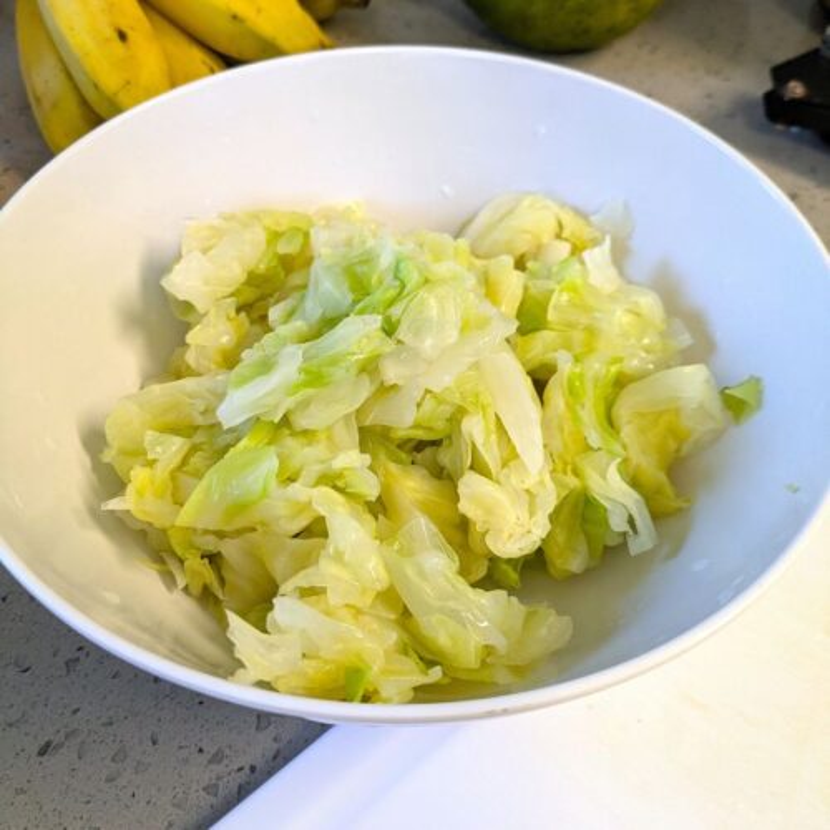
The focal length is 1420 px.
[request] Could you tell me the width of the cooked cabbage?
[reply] 0.185 metres
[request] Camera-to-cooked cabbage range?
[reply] 0.410 metres
